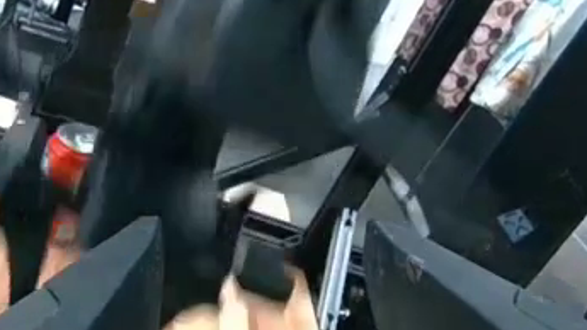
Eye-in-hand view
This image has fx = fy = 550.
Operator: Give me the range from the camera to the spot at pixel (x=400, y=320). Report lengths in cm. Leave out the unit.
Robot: 9.3
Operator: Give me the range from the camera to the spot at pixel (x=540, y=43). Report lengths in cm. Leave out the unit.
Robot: 288.7
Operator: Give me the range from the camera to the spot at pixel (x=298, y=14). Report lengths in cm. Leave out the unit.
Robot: 20.1
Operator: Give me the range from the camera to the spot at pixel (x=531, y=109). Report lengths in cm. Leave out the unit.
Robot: 231.1
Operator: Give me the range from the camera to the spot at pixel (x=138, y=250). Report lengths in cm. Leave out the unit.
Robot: 8.4
